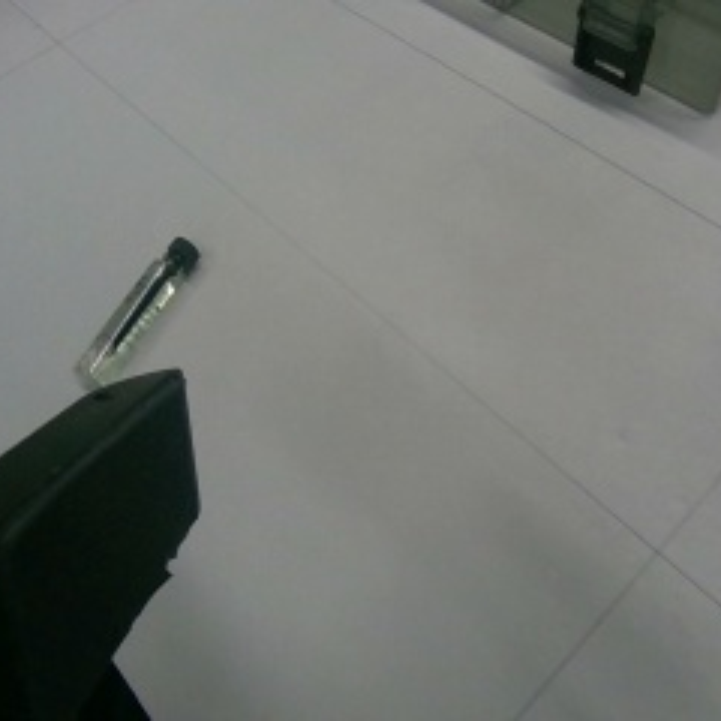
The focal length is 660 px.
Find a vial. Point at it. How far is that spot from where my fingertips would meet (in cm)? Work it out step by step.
Where the fingertips would meet: pixel (504, 398), depth ≈ 11.2 cm
Vial: pixel (136, 313), depth ≈ 19.7 cm
Forward = object depth - fingertip depth = 19.7 - 11.2 = 8.5 cm
Right of the fingertips ≈ -10.4 cm
Down from the fingertips ≈ -2.0 cm
Distance = √(forward² + right² + down²) = √(8.5² + (-10.4)² + (-2.0)²) = 13.6 cm
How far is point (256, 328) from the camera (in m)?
0.199
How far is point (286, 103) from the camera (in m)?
0.245
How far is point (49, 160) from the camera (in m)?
0.240
